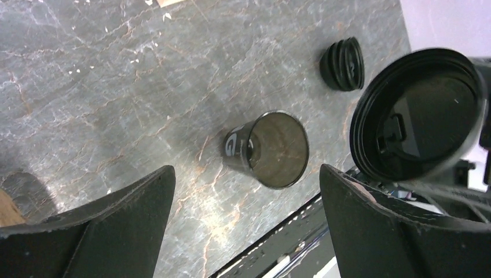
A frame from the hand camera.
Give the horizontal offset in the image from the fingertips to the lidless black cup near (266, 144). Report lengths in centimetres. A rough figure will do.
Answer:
Right by 3 cm
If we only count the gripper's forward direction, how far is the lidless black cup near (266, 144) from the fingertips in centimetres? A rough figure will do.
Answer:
Around 14 cm
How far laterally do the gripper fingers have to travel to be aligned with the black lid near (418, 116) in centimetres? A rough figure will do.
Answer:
Right by 11 cm
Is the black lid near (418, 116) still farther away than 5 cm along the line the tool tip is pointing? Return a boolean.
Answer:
False
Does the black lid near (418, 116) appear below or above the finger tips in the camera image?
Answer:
Above
